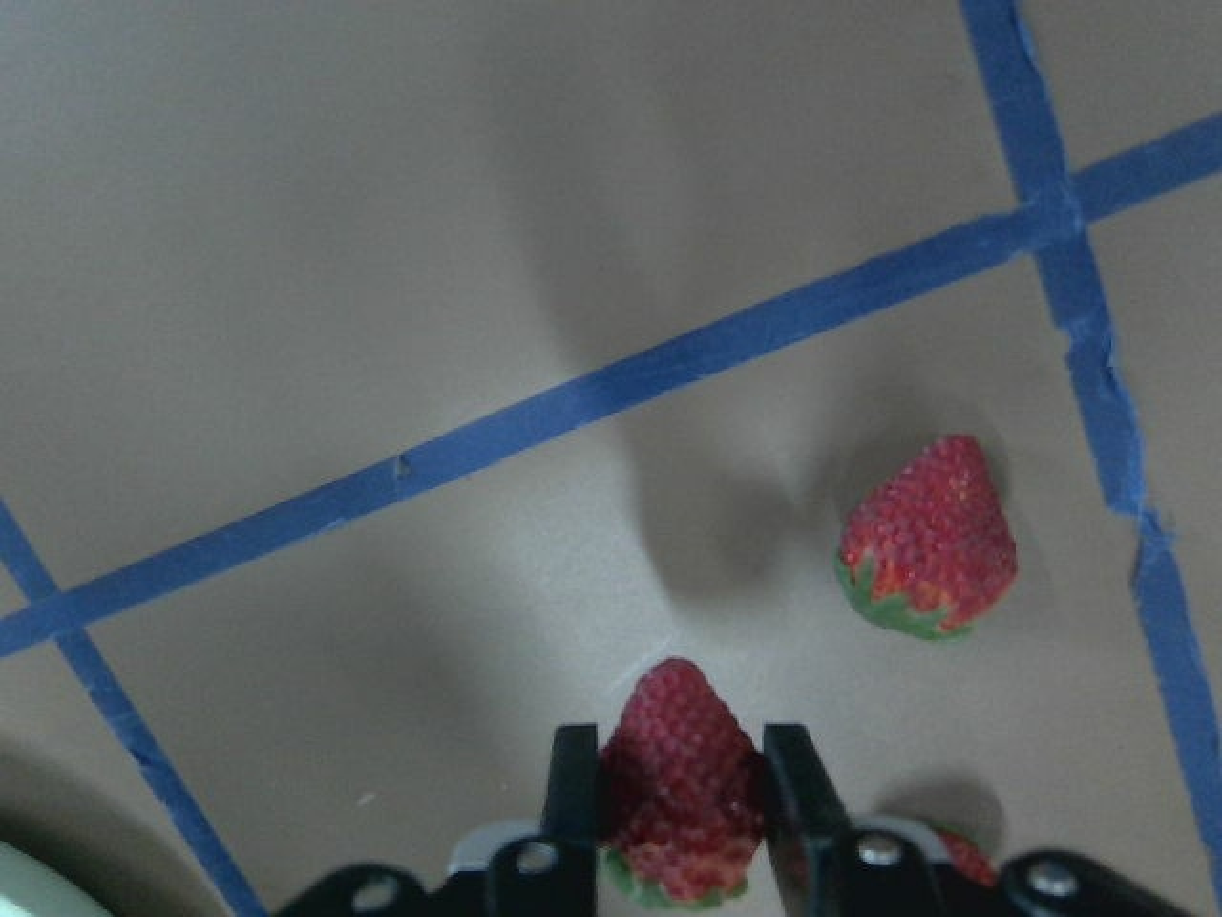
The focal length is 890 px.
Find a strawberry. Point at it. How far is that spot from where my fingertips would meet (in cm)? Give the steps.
Where the fingertips would meet: at (681, 780), depth: about 16.0 cm
Strawberry: at (927, 562), depth: about 15.7 cm
Forward = object depth - fingertip depth = 15.7 - 16.0 = -0.3 cm
Right of the fingertips: about 4.3 cm
Down from the fingertips: about -4.0 cm
Straight-line distance = sqrt(forward^2 + right^2 + down^2) = sqrt((-0.3)^2 + 4.3^2 + (-4.0)^2) = 5.9 cm
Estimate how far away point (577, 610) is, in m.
0.197
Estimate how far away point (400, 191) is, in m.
0.173
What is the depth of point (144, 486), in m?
0.200
